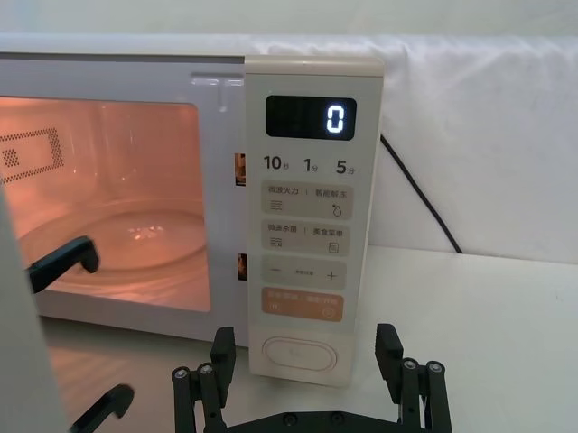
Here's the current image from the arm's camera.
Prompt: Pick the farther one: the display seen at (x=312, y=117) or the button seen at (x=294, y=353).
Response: button

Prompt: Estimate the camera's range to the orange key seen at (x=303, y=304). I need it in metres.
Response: 0.250

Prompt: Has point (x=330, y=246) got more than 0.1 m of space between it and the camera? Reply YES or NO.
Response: YES.

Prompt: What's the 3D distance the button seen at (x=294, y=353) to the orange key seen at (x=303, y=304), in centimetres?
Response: 4.6

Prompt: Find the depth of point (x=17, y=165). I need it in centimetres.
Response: 42.9

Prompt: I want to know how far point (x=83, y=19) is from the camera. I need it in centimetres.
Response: 56.0

